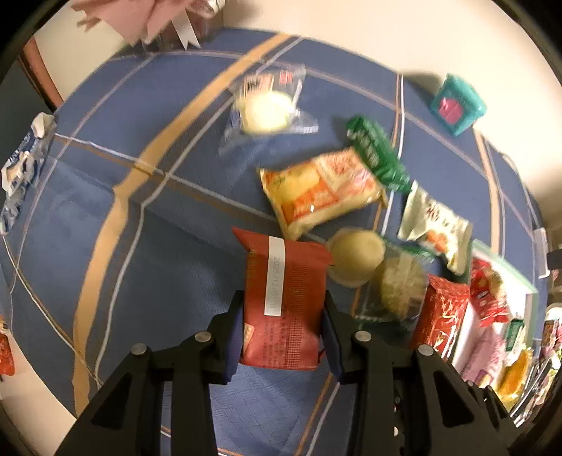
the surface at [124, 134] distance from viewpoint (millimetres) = 181
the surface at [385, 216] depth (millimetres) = 182
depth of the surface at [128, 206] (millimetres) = 161
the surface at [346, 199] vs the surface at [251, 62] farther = surface at [251, 62]
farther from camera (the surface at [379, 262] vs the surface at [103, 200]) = surface at [103, 200]
